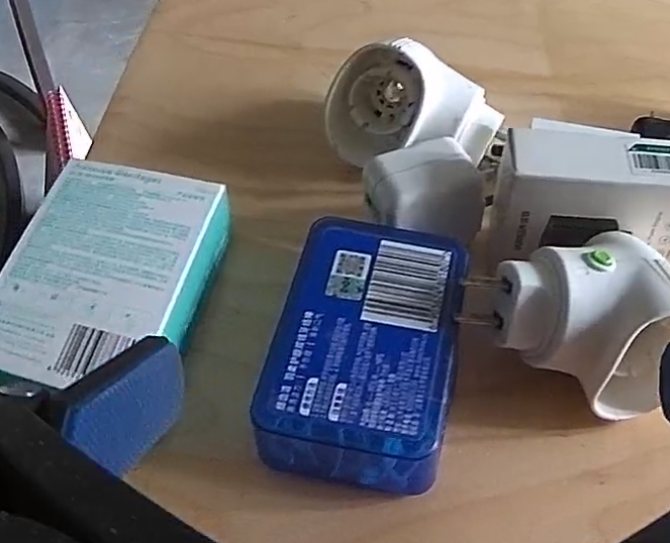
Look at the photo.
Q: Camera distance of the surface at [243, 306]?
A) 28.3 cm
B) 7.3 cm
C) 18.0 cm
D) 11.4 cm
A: A) 28.3 cm
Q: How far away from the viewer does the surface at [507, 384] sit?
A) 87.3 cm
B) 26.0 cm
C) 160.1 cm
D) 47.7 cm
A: B) 26.0 cm
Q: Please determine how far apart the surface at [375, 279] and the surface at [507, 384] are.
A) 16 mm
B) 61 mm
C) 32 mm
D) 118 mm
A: B) 61 mm
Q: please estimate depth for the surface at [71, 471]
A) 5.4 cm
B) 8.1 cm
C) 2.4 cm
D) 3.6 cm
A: B) 8.1 cm
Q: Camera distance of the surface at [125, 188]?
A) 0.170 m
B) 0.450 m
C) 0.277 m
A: C) 0.277 m
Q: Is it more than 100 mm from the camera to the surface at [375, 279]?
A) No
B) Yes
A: B) Yes
